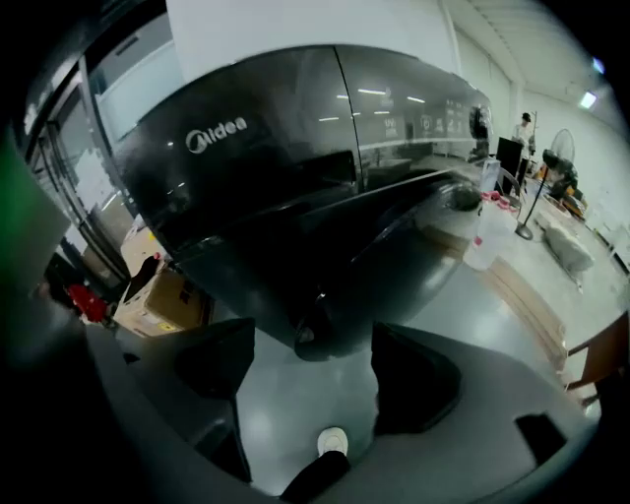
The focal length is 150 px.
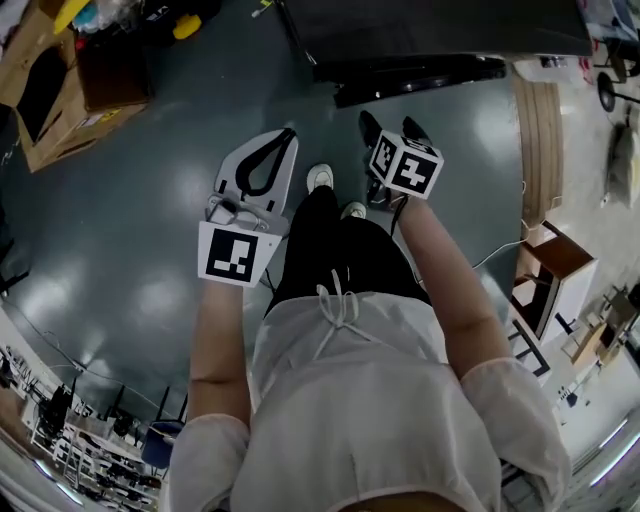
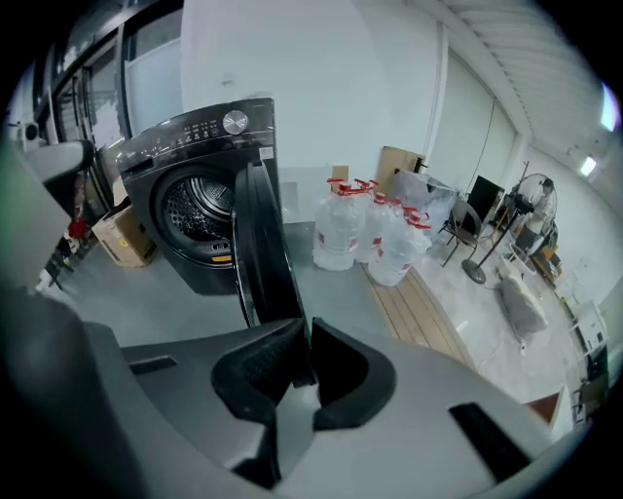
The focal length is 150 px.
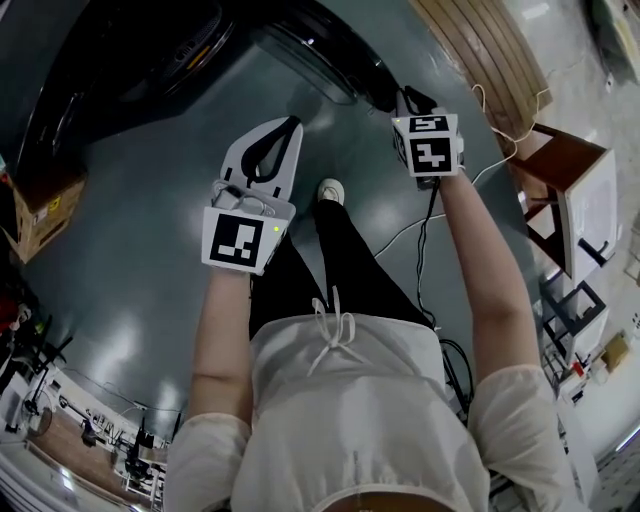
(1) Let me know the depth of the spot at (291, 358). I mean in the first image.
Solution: 653 millimeters
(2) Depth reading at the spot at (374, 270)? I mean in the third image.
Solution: 996 millimeters
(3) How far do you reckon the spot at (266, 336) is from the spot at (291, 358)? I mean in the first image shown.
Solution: 205 millimeters
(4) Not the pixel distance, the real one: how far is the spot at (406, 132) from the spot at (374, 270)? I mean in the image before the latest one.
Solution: 1421 millimeters
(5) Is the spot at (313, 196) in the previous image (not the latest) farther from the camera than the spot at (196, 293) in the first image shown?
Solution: yes
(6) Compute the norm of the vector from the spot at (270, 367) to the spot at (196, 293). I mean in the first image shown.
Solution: 676 millimeters
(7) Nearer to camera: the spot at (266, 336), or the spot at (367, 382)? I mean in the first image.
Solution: the spot at (367, 382)
